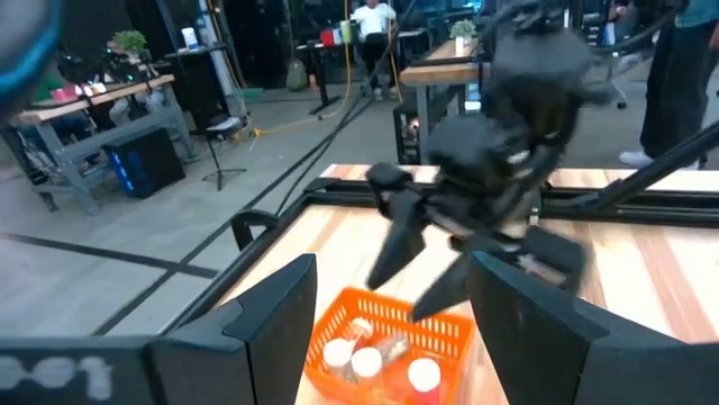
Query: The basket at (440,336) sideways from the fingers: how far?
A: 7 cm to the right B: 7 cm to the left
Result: A
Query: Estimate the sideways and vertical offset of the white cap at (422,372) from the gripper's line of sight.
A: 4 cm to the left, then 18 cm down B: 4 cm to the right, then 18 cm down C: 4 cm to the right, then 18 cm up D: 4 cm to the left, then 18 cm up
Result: B
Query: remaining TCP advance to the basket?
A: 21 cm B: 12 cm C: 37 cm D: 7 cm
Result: A
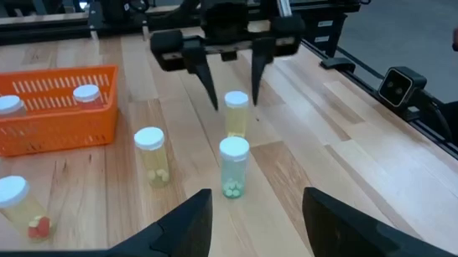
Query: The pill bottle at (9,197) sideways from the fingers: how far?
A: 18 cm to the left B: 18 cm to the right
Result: A
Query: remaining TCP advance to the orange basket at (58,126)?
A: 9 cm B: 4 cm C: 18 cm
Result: C
